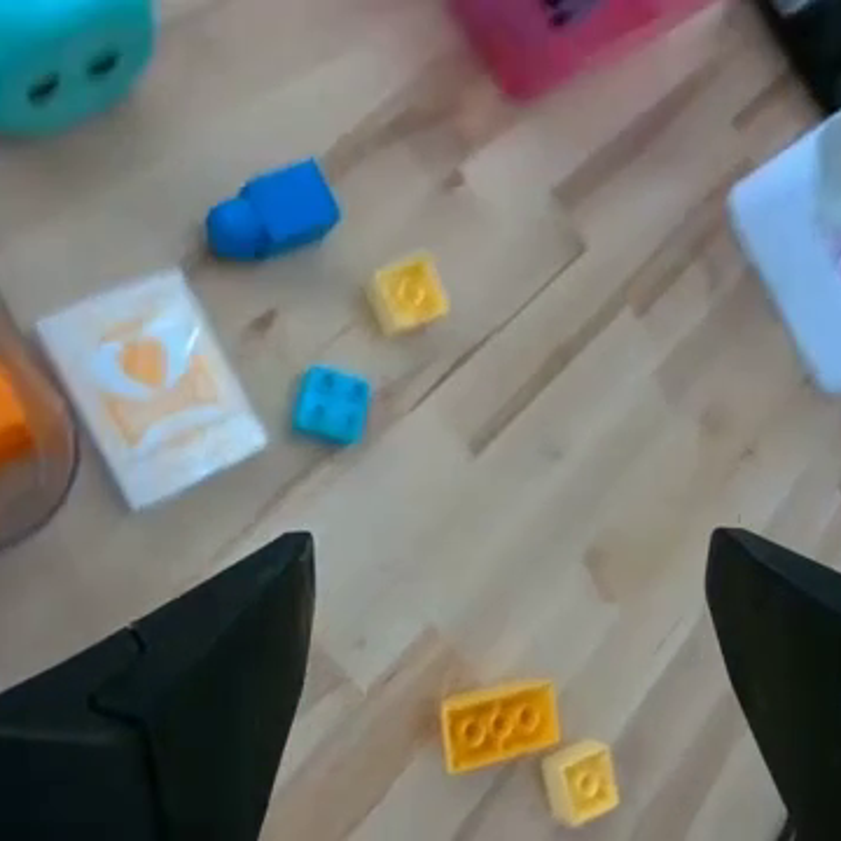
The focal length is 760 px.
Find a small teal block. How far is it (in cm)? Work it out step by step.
Location: (330, 416)
Edges: (297, 396), (365, 413)
Size in pixels = √((365 - 297)² + (413 - 396)²) = 70 px
Physical size ≈ 3.4 cm
Depth = focal length × physical size / size in pixels = 760 × 3.4 / 70 = 36.9 cm
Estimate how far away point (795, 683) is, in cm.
8.4
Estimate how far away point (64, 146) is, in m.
0.349
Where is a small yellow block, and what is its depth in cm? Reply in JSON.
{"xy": [578, 767], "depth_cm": 40.3}
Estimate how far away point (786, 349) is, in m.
0.546
